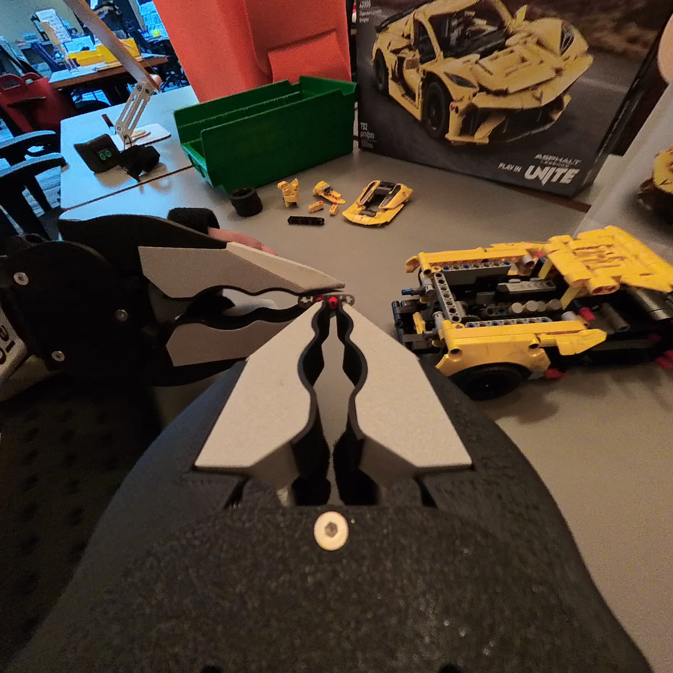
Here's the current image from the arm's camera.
**The spot at (20, 262) or the spot at (474, 7): which one is nearer the camera?**
The spot at (20, 262).

**whats closer to the camera the spot at (583, 214) or the spot at (507, 188)**
The spot at (583, 214).

**Is the spot at (328, 480) less than 0.45 m away from where the picture was taken?**
Yes.

**Are the camera and the spot at (252, 241) separated by more than 0.1 m?**
Yes.

**Work out how far the spot at (397, 90) is from the camera's viewpoint. A rough figure will do.**
0.44 m.

